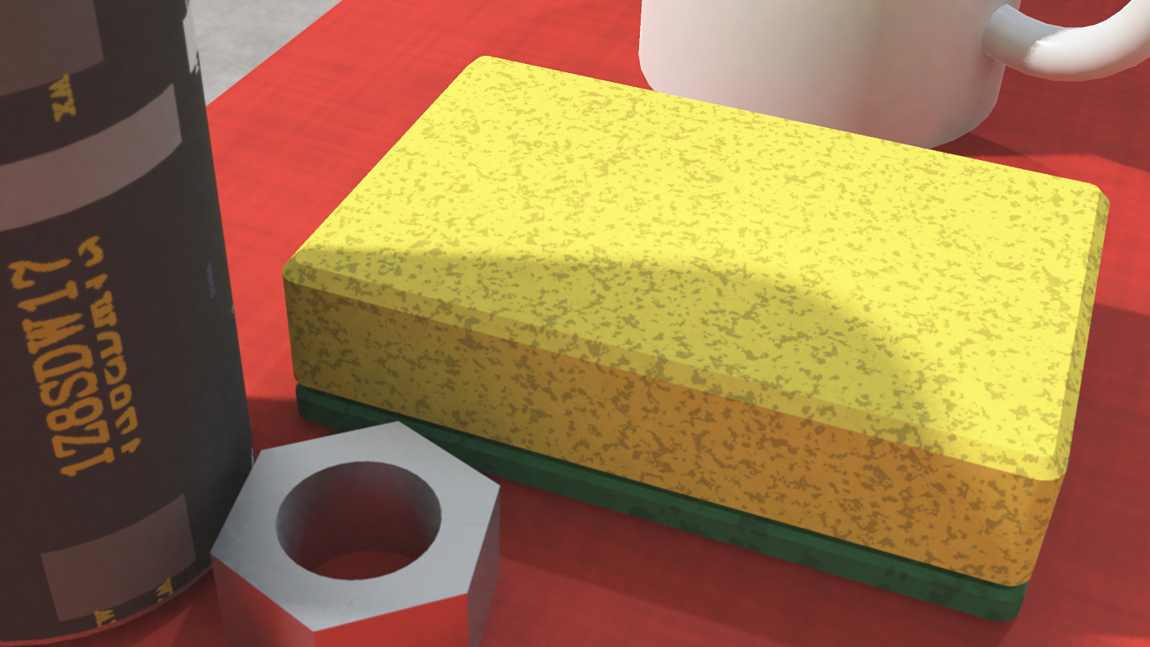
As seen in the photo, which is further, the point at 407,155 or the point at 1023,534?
the point at 407,155

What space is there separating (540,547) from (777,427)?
1.52 inches

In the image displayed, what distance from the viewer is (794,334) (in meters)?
0.197

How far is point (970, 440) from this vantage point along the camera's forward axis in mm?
182

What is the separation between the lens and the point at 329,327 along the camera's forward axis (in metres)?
0.208

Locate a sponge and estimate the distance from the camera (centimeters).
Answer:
[716, 324], 19.8 centimeters

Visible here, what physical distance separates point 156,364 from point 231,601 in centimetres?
3.3

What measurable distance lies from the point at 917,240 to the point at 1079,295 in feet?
0.078

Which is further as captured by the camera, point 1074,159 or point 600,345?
point 1074,159

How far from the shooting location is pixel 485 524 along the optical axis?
0.184 meters

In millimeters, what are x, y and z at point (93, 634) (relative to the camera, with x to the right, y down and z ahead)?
(-62, 40, 190)

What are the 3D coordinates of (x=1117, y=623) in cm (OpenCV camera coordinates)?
(7.3, 4.0, 19.7)

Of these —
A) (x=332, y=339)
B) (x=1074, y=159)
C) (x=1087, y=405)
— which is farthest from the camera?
(x=1074, y=159)

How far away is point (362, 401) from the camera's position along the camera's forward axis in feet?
0.705

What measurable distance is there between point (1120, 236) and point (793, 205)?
0.083 meters

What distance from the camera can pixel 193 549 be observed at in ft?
0.621

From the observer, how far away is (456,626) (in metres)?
0.178

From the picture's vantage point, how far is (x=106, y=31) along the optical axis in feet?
0.475
